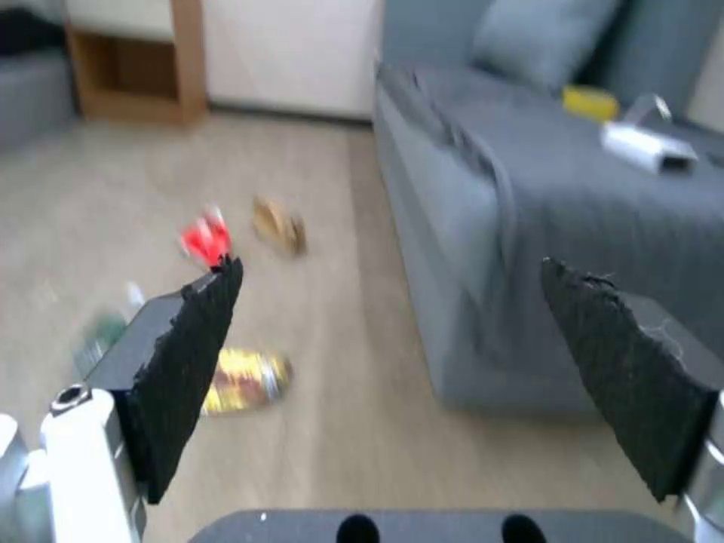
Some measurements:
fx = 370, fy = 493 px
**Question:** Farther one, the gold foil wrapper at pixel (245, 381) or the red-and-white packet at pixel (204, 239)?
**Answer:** red-and-white packet

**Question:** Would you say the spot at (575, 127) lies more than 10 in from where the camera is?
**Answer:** yep

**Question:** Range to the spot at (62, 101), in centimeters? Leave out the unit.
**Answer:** 138.7

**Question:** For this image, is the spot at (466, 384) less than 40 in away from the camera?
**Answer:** yep

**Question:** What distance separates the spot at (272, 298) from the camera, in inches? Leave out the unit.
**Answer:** 30.7

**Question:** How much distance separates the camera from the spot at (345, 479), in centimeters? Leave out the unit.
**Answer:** 50.2

